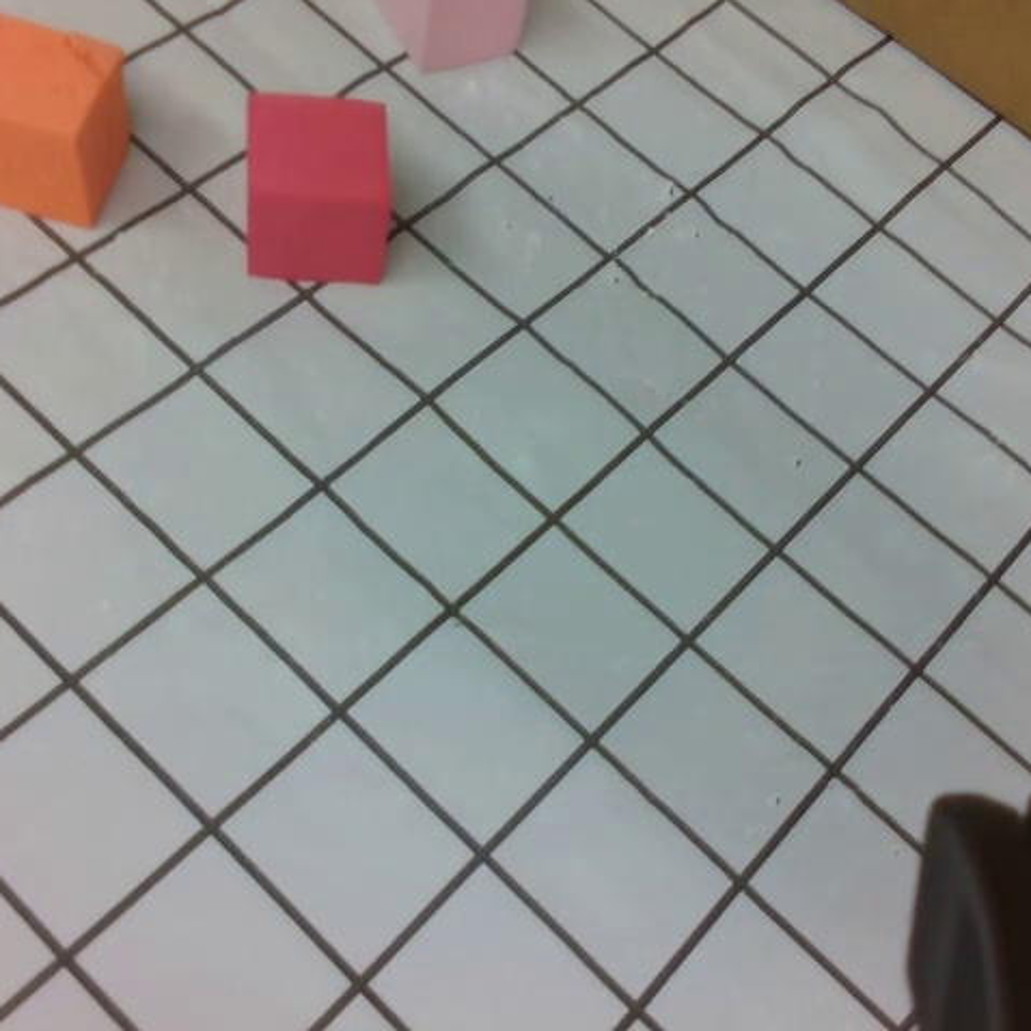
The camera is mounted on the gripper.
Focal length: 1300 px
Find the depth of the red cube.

13.6 inches

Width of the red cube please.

1.4 inches

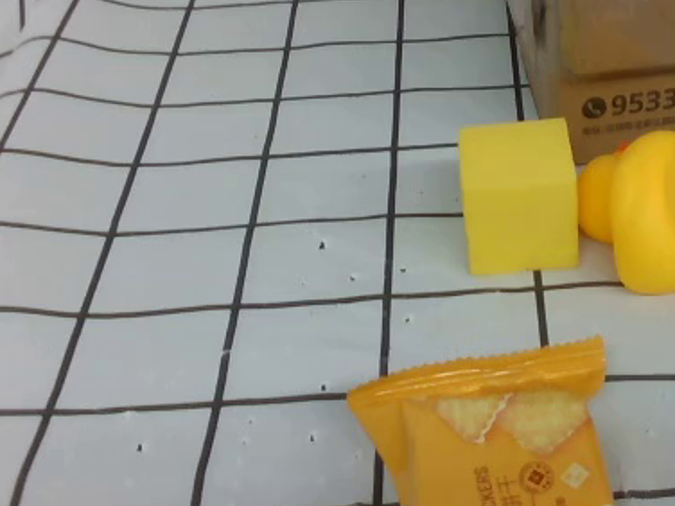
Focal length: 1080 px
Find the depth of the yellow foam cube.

13.0 inches

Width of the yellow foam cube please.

1.4 inches

